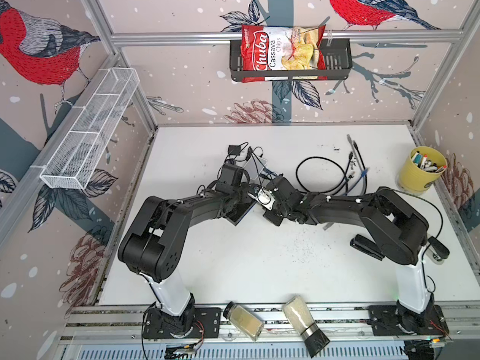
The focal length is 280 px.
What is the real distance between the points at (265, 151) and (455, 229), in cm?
72.9
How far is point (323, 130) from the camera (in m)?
1.280
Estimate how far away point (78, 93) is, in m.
0.832
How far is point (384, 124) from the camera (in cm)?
126.8
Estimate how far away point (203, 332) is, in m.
0.723
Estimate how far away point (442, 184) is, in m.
1.095
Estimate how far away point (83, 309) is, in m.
0.785
